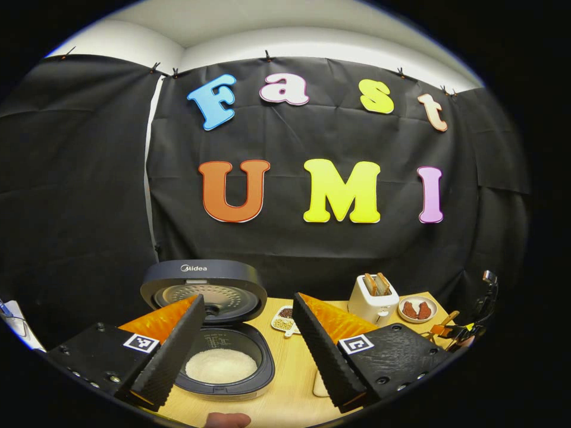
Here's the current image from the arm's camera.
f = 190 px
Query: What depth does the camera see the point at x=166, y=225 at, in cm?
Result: Approximately 76.0 cm.
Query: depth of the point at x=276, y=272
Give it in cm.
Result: 75.4 cm.
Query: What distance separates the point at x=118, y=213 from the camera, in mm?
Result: Roughly 555 mm.
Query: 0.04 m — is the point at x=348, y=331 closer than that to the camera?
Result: No
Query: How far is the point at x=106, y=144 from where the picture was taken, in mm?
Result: Maybe 452 mm.
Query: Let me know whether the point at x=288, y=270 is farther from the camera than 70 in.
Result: No
